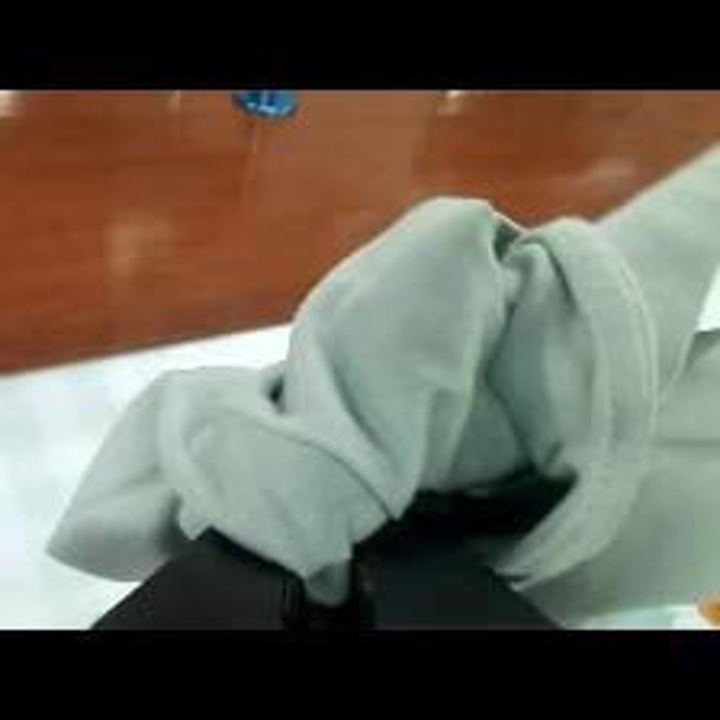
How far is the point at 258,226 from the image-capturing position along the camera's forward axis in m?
1.098

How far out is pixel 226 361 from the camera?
90.0 centimetres

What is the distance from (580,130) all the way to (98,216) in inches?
40.15

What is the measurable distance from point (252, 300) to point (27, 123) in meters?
0.455

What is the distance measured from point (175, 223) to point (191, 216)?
0.095ft

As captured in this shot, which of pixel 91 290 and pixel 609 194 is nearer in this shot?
pixel 91 290

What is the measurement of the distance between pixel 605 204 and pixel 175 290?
83.9 centimetres

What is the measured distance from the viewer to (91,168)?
108.8 centimetres

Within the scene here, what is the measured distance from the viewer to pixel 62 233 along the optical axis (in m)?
0.985

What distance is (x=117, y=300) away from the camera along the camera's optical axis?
927mm

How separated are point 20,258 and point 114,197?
17.8 cm

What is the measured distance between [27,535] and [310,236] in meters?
0.598

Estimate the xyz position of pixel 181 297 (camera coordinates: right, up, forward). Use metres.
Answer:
(-0.191, 0.094, 0.960)

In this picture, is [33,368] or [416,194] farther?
[416,194]

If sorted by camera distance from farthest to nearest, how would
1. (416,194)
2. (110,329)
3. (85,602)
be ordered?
(416,194) → (110,329) → (85,602)

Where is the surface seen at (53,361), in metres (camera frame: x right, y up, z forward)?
(-0.307, 0.012, 0.840)

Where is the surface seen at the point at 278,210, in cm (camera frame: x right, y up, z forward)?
(-8.4, 23.9, 113.7)

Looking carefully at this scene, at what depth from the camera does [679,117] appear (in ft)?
5.724

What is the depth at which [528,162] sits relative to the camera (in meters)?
1.428

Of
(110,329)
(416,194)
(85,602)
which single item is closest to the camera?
(85,602)

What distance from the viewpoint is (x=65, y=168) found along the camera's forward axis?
3.524 ft

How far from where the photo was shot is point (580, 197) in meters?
1.389
